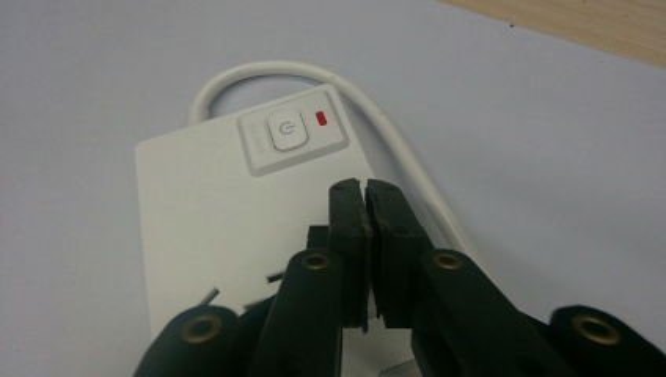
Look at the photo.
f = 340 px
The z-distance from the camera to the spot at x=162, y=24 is 201 millimetres.
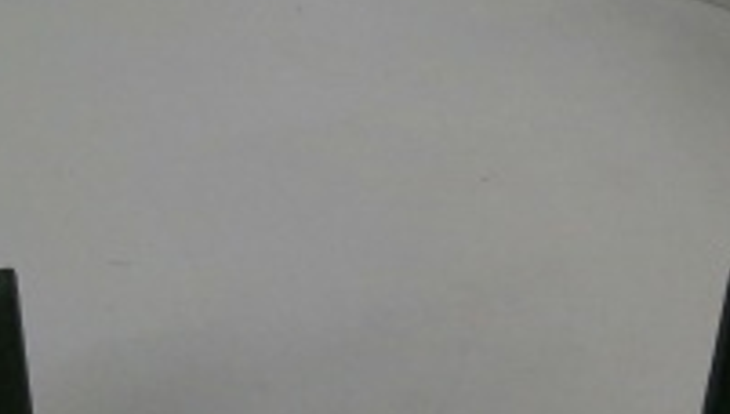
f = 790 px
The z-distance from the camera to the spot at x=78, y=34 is 219 millimetres.
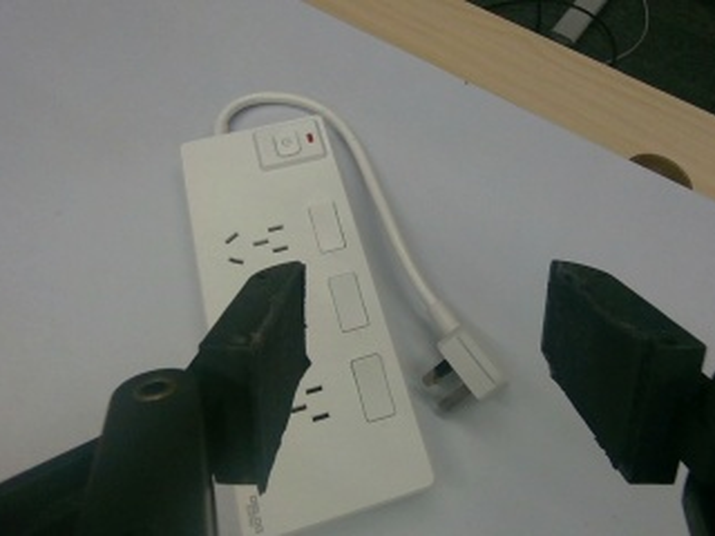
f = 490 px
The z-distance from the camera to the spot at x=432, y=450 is 238 millimetres.
